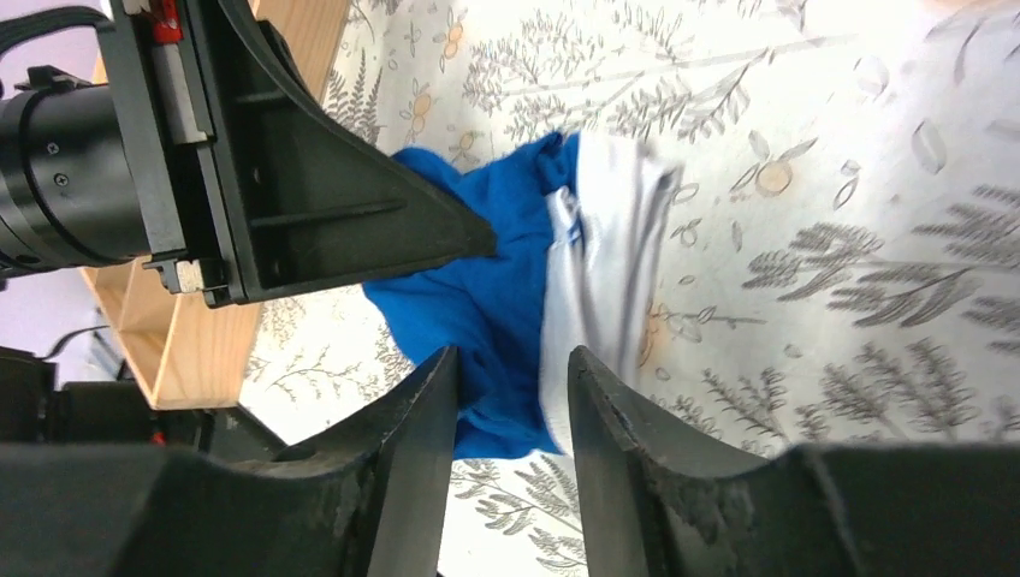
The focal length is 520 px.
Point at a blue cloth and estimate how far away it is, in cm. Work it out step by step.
Pixel: (466, 305)
Edges: (364, 287), (542, 298)
Apparent size = sqrt((542 - 364)**2 + (298 - 287)**2) = 178 px
True size ~ 6.5 cm
Depth = focal length * true size / apparent size = 520 * 6.5 / 178 = 19.0 cm
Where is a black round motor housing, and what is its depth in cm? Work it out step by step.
Pixel: (72, 225)
Edges: (55, 89), (75, 266)
Apparent size = sqrt((75 - 55)**2 + (266 - 89)**2) = 178 px
True size ~ 5.5 cm
Depth = focal length * true size / apparent size = 520 * 5.5 / 178 = 16.1 cm
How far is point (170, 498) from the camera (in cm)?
3.3
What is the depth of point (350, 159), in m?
0.17
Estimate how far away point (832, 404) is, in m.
0.13
